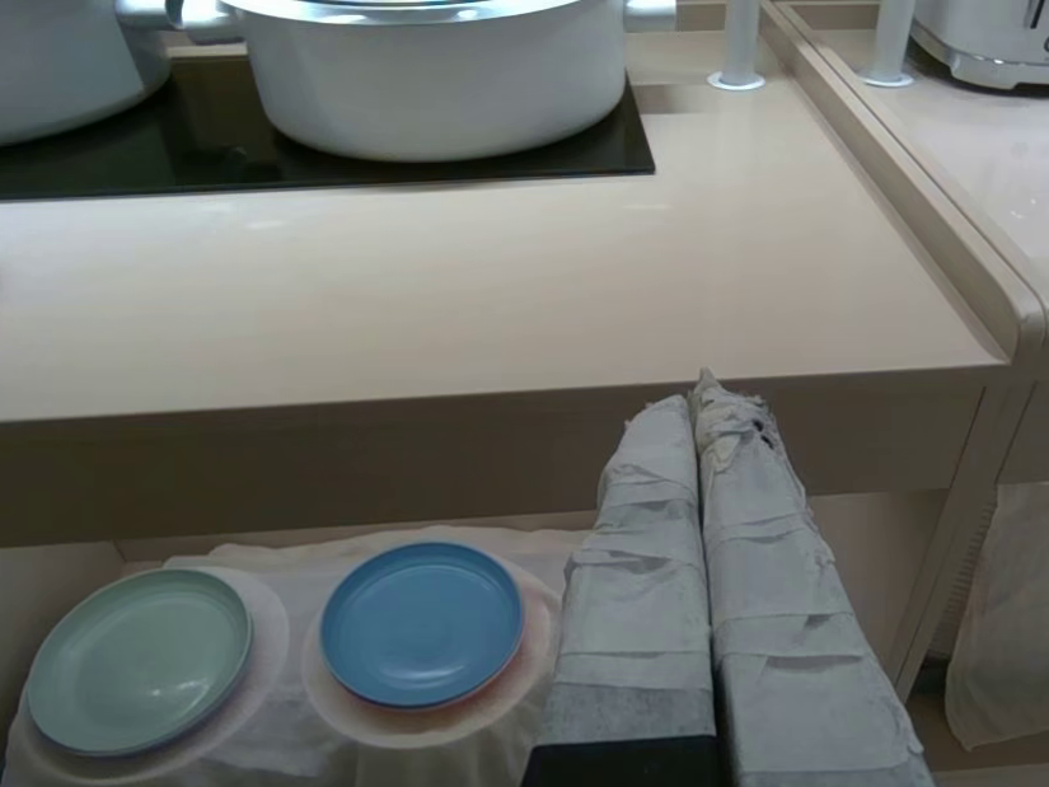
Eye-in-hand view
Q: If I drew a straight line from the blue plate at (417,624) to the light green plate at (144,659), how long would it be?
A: 25.8 cm
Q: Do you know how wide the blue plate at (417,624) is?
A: 19.3 cm
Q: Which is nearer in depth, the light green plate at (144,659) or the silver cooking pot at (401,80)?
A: the silver cooking pot
